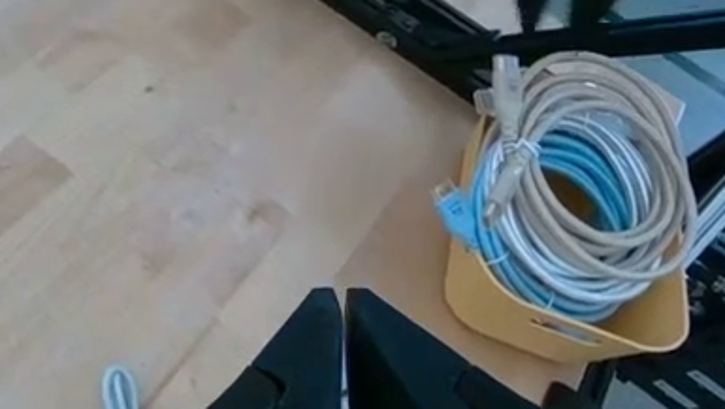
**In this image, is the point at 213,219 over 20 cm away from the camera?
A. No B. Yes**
B. Yes

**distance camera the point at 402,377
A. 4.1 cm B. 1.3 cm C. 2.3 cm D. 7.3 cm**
D. 7.3 cm

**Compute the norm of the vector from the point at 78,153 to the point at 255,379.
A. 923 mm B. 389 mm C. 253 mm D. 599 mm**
B. 389 mm

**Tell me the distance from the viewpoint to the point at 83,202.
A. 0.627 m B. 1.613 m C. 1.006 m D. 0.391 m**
D. 0.391 m

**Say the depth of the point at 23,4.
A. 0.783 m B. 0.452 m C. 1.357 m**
B. 0.452 m

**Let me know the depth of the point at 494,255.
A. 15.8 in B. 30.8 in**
A. 15.8 in

